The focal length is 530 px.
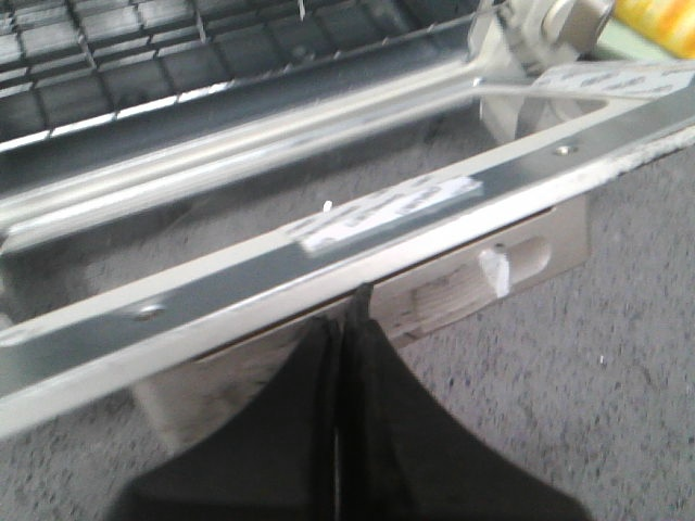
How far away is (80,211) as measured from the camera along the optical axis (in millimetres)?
237

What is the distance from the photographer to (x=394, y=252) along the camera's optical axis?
0.14 m

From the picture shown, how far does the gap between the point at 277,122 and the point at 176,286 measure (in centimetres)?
14.3

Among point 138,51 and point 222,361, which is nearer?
point 222,361

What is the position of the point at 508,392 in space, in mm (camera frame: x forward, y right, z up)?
(254, 76, -74)

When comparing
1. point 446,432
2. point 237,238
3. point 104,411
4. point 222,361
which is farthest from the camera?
point 237,238

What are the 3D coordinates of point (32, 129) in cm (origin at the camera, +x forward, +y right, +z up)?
(26.0, -15.3, 5.2)

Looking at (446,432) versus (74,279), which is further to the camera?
(74,279)

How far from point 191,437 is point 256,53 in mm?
216

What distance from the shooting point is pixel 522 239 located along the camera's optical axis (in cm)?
16.0

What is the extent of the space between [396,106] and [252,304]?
0.589 ft

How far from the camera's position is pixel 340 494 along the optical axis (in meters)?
0.09

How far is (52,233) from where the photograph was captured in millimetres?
233

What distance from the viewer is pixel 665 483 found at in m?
0.24

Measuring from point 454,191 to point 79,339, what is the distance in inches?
4.23

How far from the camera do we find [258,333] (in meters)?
0.14

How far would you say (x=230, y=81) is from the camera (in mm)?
279

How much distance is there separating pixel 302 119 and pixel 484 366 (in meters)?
0.15

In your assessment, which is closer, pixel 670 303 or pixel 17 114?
pixel 17 114

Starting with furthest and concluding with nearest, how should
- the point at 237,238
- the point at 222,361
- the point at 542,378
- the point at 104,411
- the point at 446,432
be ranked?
the point at 237,238 > the point at 542,378 > the point at 104,411 > the point at 222,361 > the point at 446,432

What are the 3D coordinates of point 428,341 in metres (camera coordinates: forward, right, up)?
(0.261, 0.039, -0.052)

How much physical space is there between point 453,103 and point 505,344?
0.13 metres

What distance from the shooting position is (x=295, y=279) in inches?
5.38
